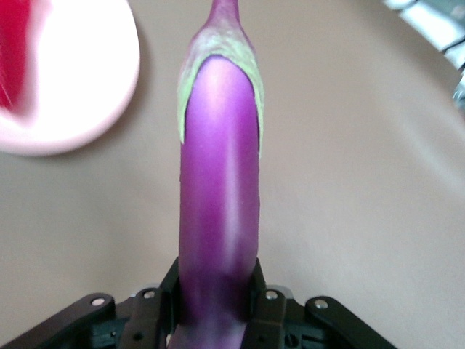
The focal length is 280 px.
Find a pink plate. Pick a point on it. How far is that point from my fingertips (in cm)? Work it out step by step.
Where the fingertips would meet: at (217, 284), depth ≈ 16.4 cm
Pink plate: at (83, 50), depth ≈ 28.5 cm
Forward = object depth - fingertip depth = 28.5 - 16.4 = 12.1 cm
Right of the fingertips ≈ -14.4 cm
Down from the fingertips ≈ -19.2 cm
Total distance = sqrt(forward^2 + right^2 + down^2) = sqrt(12.1^2 + (-14.4)^2 + (-19.2)^2) = 26.9 cm
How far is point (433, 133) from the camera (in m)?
0.351
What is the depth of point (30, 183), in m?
0.284
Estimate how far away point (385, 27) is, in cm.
34.4
